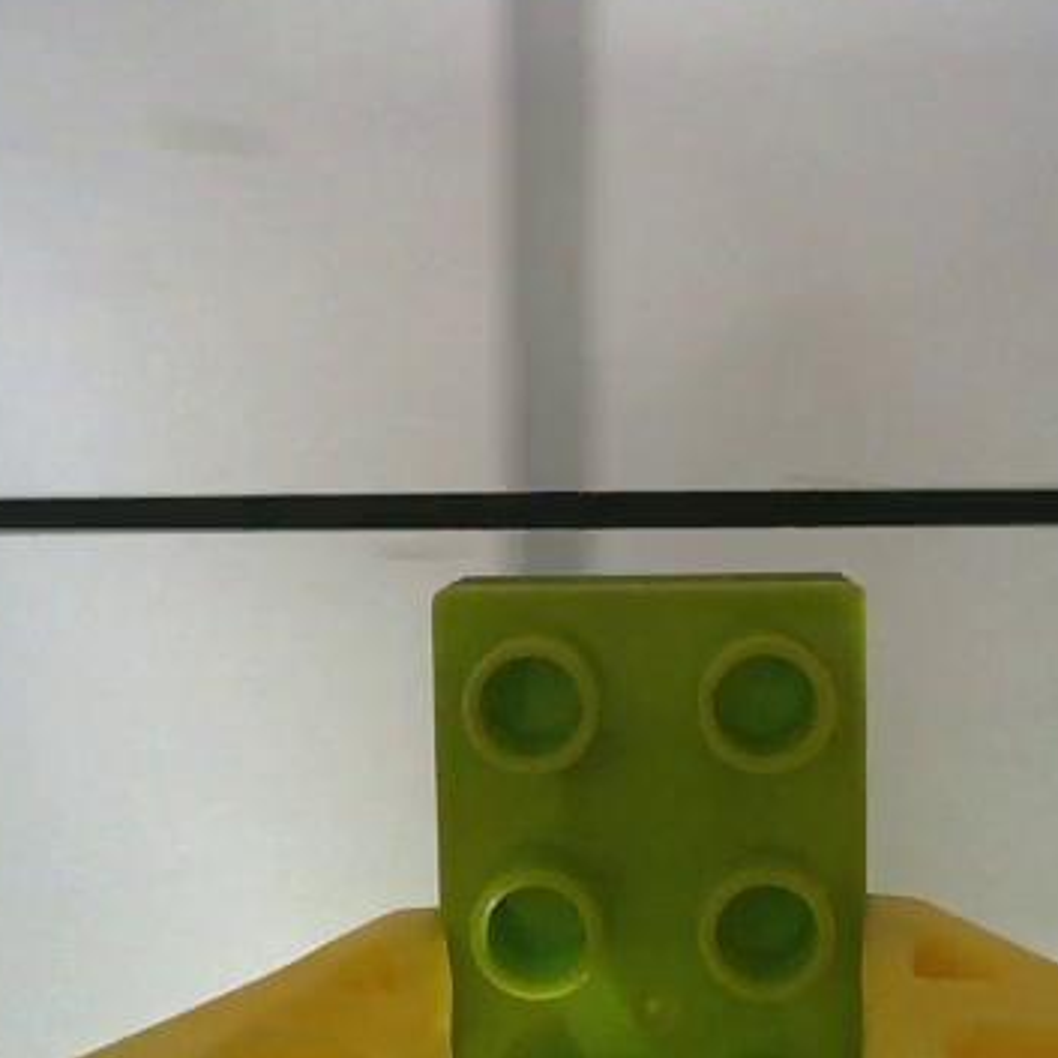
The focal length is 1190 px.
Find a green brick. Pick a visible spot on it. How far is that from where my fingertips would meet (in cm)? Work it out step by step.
Where the fingertips would meet: pixel (652, 982), depth ~ 9.3 cm
Green brick: pixel (648, 735), depth ~ 8.3 cm
Ahead = object depth - fingertip depth = 8.3 - 9.3 = -1.0 cm
Right of the fingertips ~ 0.0 cm
Down from the fingertips ~ -2.1 cm
Distance = sqrt(ahead**2 + right**2 + down**2) = sqrt((-1.0)**2 + 0.0**2 + (-2.1)**2) = 2.3 cm
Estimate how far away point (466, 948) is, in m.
0.084
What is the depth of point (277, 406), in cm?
13.0
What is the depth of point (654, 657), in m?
0.084
